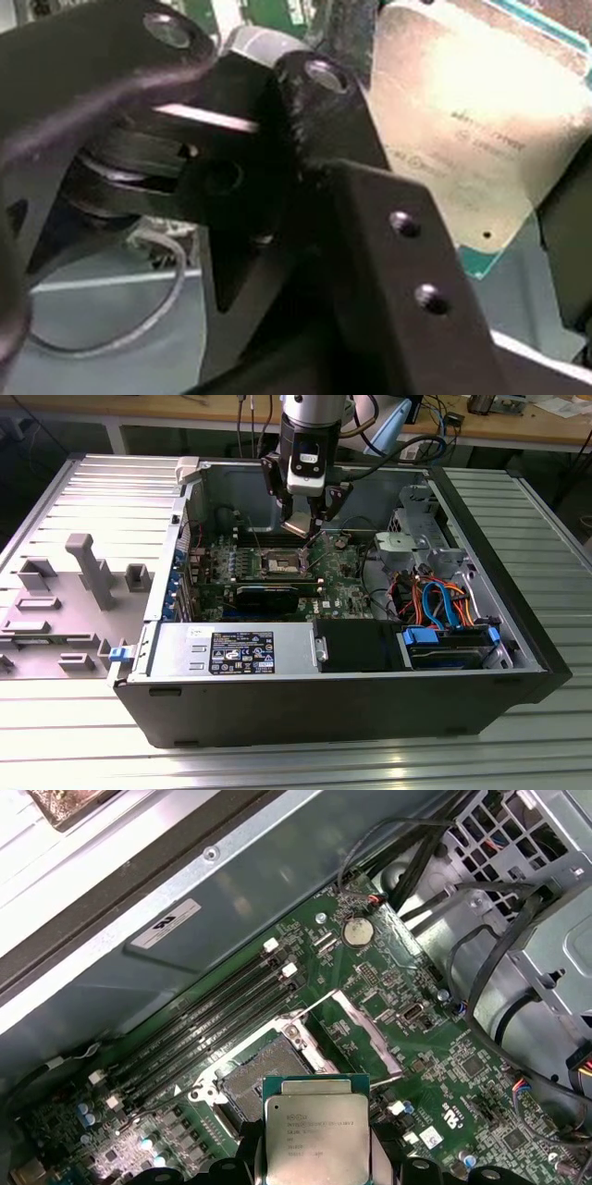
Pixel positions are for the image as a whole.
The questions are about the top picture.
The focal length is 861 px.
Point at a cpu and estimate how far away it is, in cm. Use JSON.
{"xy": [491, 87], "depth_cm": 14.2}
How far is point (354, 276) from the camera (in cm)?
8.2
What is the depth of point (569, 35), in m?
0.141
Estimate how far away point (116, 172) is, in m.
0.109
